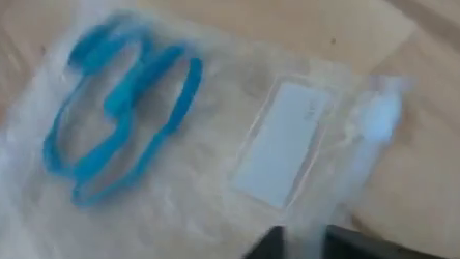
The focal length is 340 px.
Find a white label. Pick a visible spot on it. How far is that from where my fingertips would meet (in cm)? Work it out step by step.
Where the fingertips would meet: pixel (303, 237), depth ≈ 10.9 cm
White label: pixel (280, 142), depth ≈ 12.6 cm
Ahead = object depth - fingertip depth = 12.6 - 10.9 = 1.7 cm
Right of the fingertips ≈ -0.7 cm
Down from the fingertips ≈ -3.3 cm
Total distance = sqrt(ahead^2 + right^2 + down^2) = sqrt(1.7^2 + (-0.7)^2 + (-3.3)^2) = 3.8 cm
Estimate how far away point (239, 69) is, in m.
0.138
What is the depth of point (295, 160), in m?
0.123
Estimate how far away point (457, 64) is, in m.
0.118
